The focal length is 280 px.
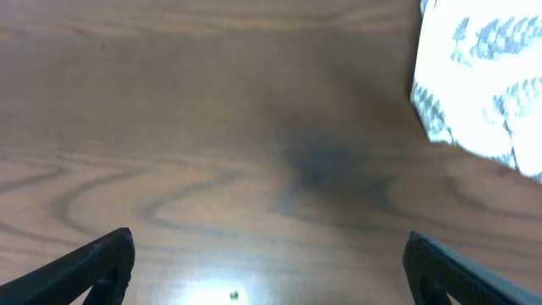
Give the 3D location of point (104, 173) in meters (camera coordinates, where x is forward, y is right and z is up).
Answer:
(0.300, -0.180, -0.024)

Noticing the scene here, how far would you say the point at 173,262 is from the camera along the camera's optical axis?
269 mm

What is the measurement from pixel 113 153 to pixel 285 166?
193mm

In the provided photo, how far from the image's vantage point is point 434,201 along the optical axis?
269 millimetres

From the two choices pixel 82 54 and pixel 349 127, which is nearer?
pixel 349 127

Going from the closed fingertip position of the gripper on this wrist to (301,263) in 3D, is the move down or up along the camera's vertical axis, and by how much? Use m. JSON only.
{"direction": "down", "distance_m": 0.072}

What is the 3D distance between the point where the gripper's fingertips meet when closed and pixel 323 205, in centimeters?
18.9

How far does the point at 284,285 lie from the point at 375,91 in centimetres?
22.4

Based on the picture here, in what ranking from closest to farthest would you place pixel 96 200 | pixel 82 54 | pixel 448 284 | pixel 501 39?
pixel 448 284 → pixel 501 39 → pixel 96 200 → pixel 82 54

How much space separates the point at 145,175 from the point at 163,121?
64 millimetres

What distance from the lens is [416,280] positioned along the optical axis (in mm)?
88

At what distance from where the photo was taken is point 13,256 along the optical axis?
280 millimetres

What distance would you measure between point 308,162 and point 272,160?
3.8 cm

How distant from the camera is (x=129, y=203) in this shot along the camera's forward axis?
28.8 centimetres

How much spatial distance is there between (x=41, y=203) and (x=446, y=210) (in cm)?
42.0

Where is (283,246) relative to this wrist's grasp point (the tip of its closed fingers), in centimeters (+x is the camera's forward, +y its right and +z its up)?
(17.1, 1.5, -5.8)

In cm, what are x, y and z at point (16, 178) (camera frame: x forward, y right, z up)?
(30.4, -28.2, -3.0)

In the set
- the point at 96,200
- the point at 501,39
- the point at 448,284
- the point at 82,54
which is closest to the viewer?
the point at 448,284

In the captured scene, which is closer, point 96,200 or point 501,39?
point 501,39

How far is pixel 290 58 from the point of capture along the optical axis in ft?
1.068

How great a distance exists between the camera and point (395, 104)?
0.983ft

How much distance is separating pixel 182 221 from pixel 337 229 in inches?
6.11

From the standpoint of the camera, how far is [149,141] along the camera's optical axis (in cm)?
30.7

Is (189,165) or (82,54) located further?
(82,54)

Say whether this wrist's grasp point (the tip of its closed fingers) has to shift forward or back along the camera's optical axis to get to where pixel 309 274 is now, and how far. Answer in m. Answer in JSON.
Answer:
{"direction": "forward", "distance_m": 0.162}

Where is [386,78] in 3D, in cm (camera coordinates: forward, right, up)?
(31.0, 13.4, 8.2)

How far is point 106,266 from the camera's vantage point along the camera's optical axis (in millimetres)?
80
